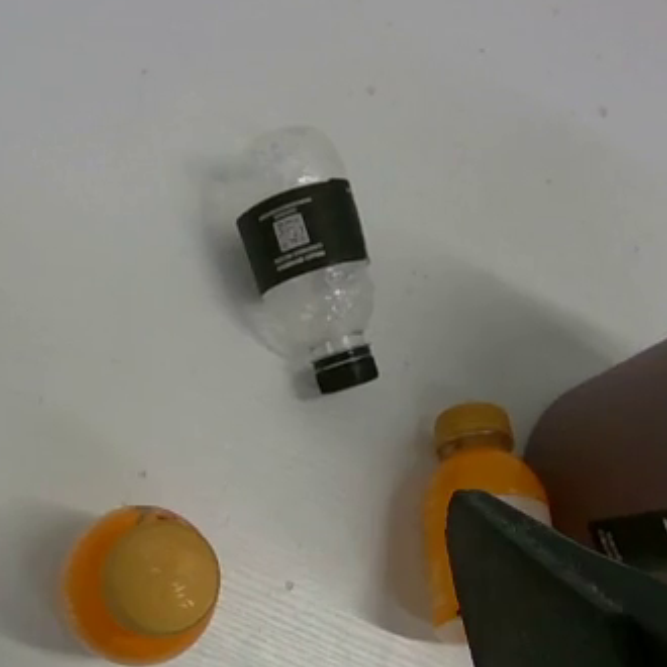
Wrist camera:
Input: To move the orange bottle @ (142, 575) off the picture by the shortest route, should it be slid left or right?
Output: left
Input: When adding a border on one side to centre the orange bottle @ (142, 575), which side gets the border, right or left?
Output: left
